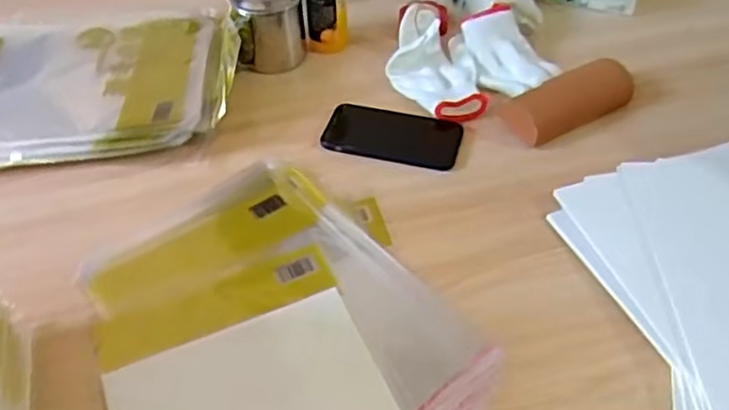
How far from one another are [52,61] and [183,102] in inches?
7.43

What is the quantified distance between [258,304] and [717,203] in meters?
0.441

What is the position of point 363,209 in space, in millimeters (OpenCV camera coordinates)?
(-1, 4, 670)

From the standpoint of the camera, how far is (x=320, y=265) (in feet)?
2.054

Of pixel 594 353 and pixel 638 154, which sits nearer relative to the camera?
pixel 594 353

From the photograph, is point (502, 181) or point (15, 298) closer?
point (15, 298)

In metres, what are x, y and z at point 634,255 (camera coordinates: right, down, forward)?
(0.246, 0.046, 0.612)

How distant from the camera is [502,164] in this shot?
27.72 inches

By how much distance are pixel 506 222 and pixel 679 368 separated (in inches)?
7.93

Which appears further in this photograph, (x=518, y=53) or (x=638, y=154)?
(x=518, y=53)

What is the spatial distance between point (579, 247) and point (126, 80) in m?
0.530

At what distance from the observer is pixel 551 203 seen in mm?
667

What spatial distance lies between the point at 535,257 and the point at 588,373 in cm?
12.0

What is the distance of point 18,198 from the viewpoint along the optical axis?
26.10 inches

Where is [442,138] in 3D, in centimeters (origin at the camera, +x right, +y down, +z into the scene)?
(8.7, -7.4, 74.5)

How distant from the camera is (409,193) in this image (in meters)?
0.687

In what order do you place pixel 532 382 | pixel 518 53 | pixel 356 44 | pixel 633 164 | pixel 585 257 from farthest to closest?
pixel 356 44 → pixel 518 53 → pixel 633 164 → pixel 585 257 → pixel 532 382

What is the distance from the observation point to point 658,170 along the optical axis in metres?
0.678

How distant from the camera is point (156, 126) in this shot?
28.61 inches

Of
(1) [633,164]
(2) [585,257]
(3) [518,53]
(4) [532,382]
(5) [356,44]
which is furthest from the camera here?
(5) [356,44]

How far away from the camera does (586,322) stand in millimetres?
581

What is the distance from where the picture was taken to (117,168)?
712 millimetres

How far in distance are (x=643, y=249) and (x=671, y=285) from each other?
44 millimetres
